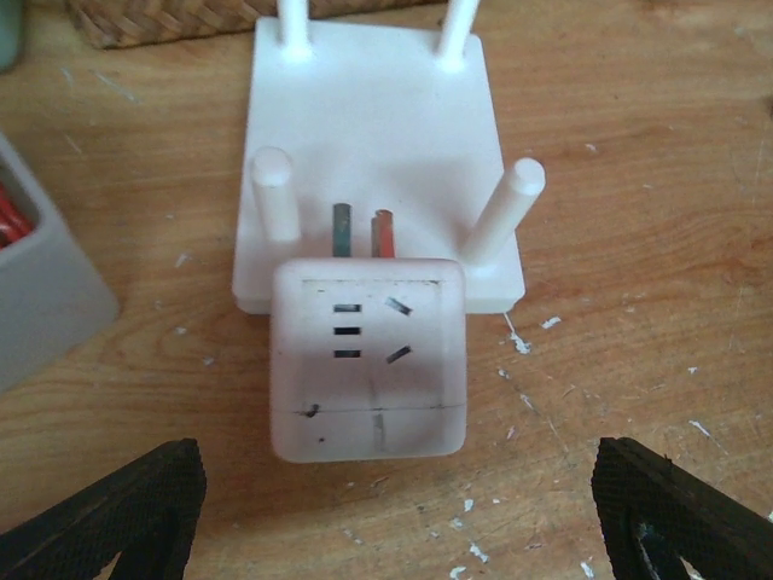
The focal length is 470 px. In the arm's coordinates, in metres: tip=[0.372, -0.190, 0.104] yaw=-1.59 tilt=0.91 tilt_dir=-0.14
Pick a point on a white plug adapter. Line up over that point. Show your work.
White plug adapter: pixel (368, 349)
Spot straight below the gripper: (365, 489)
Gap right in the picture ≈ -0.005 m
Gap up in the picture ≈ 0.032 m
Picture right, in the arm's axes = (cos(yaw), sin(yaw)) = (cos(-1.59), sin(-1.59)) = (-0.019, -1.000)
Picture up, in the arm's axes = (-sin(yaw), cos(yaw)) = (1.000, -0.019)
Move = gap right × picture right + gap up × picture up = -0.005 × (-0.019, -1.000) + 0.032 × (1.000, -0.019) = (0.032, 0.004) m
Goal = tip + move = (0.372, -0.190) + (0.032, 0.004) = (0.404, -0.186) m
Length of the move = √(0.032² + 0.004²) = 0.032 m
Lined up before moving (within 0.02 m)? 0.032 ≥ 0.02, so no
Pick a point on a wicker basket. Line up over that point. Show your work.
Wicker basket: pixel (111, 23)
Spot straight below the gripper: (365, 489)
Gap right in the picture ≈ -0.130 m
Gap up in the picture ≈ 0.203 m
Picture right, in the arm's axes = (cos(yaw), sin(yaw)) = (cos(-1.59), sin(-1.59)) = (-0.019, -1.000)
Picture up, in the arm's axes = (-sin(yaw), cos(yaw)) = (1.000, -0.019)
Move = gap right × picture right + gap up × picture up = -0.130 × (-0.019, -1.000) + 0.203 × (1.000, -0.019) = (0.205, 0.126) m
Goal = tip + move = (0.372, -0.190) + (0.205, 0.126) = (0.577, -0.064) m
Length of the move = √(0.205² + 0.126²) = 0.241 m
Lined up before moving (within 0.02 m)? 0.241 ≥ 0.02, so no
